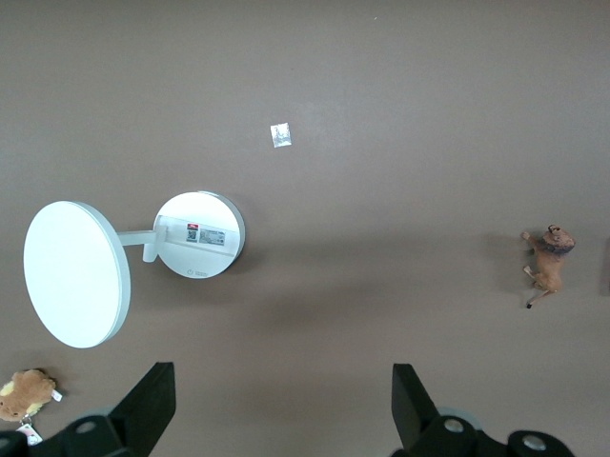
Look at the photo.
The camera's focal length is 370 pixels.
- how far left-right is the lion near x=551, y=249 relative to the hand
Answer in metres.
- Lining my fingers up with the lion near x=551, y=249 takes a sideways move of 0.317 metres right.
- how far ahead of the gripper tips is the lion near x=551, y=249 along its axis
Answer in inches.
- The approach-axis offset between the TCP and the lion near x=551, y=249 is 11.8 inches.
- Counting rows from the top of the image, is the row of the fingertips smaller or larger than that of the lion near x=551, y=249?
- The row number is larger for the fingertips.
